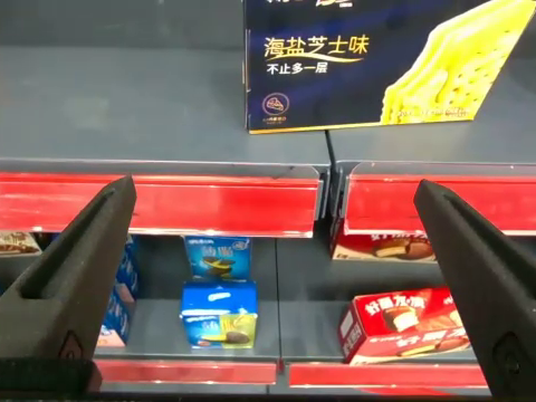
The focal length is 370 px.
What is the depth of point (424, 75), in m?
0.226
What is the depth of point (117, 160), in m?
0.230
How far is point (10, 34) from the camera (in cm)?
32.9
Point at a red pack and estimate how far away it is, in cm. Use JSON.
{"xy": [399, 324], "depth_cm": 46.6}
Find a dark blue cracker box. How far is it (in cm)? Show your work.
Position in the image: (220, 303)
Endpoints: (180, 314), (257, 314)
Size in pixels = 257 − 180 = 77 px
Physical size ≈ 9.5 cm
Depth = focal length × physical size / size in pixels = 370 × 9.5 / 77 = 45.6 cm
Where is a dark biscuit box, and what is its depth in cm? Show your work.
Position in the image: (359, 61)
Endpoints: (246, 67), (500, 67)
Size in pixels = 500 − 246 = 254 px
Physical size ≈ 15.9 cm
Depth = focal length × physical size / size in pixels = 370 × 15.9 / 254 = 23.2 cm
